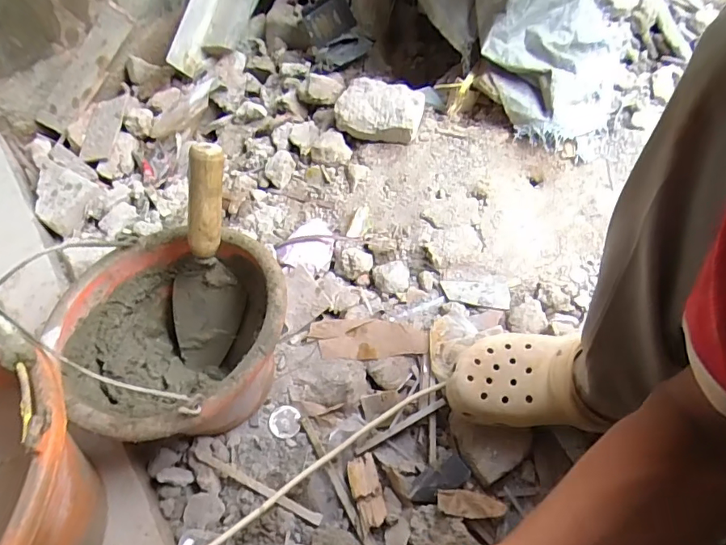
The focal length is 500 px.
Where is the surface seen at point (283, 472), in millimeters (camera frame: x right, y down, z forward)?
(-92, 232, 574)

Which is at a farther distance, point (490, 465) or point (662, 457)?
point (490, 465)

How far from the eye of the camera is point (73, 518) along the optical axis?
1.352 feet

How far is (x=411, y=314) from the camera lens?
27.04 inches

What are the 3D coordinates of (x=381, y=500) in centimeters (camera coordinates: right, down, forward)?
(2.1, 25.0, 54.4)

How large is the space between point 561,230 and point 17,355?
26.31 inches

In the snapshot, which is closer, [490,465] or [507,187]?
[490,465]

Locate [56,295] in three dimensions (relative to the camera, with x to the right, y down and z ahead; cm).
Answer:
(-42.0, 3.2, 68.0)

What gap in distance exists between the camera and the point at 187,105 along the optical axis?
927mm

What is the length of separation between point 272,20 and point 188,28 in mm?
174

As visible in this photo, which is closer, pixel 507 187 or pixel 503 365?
pixel 503 365

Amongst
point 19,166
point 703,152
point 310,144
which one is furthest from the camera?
point 19,166

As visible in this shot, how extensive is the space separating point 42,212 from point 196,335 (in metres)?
0.418

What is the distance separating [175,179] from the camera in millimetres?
896

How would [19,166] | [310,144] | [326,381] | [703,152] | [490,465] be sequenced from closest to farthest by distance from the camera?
[703,152] < [490,465] < [326,381] < [310,144] < [19,166]

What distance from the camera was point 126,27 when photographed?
97.4cm

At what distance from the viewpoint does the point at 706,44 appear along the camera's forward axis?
0.280 metres

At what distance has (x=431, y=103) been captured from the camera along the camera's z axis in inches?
34.04

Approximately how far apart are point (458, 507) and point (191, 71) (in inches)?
35.74

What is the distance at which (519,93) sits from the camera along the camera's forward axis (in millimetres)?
774

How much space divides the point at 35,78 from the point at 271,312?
0.805 metres

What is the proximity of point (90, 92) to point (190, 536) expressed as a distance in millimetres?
883

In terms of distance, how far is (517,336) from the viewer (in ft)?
1.932
